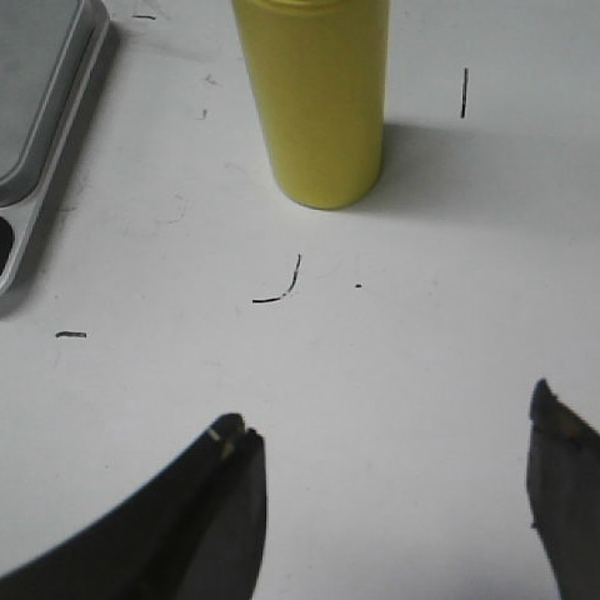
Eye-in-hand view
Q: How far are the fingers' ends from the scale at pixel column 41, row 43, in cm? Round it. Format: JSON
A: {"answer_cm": 33}
